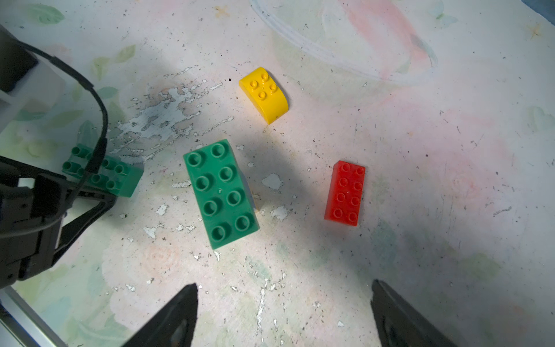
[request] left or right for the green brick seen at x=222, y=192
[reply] Left
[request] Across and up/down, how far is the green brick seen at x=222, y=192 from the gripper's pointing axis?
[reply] Left: 0.039 m, up: 0.022 m
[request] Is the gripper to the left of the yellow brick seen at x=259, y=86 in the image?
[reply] No
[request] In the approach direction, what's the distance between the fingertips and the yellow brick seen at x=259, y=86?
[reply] 0.192 m
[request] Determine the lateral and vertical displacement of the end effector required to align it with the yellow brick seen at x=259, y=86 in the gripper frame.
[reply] Left: 0.027 m, up: 0.076 m
